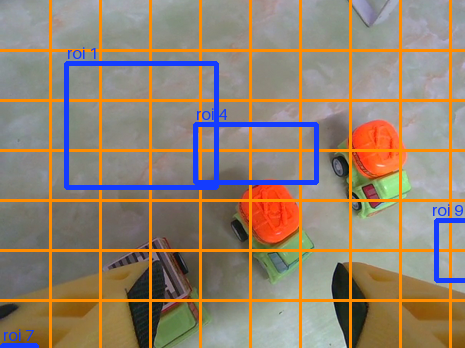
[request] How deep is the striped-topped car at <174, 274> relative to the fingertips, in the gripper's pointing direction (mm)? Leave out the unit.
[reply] 21
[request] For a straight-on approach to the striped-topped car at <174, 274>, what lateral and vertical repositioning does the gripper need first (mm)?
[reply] left: 33 and down: 33
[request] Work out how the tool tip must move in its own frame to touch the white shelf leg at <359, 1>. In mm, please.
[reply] right: 83, up: 69 and forward: 196
